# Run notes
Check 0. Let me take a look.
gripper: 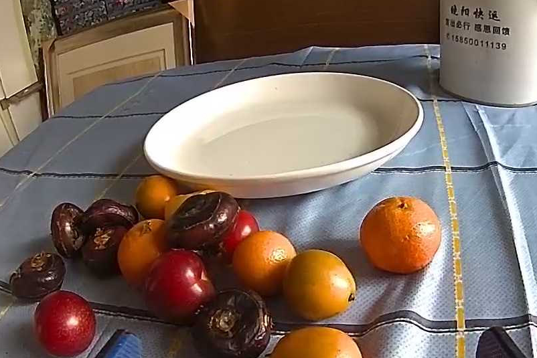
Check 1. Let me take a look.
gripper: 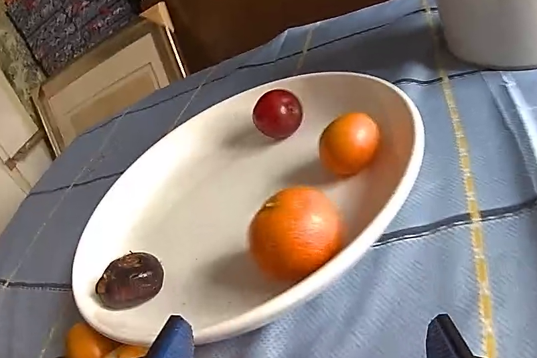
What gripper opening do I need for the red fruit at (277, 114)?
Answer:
40 millimetres
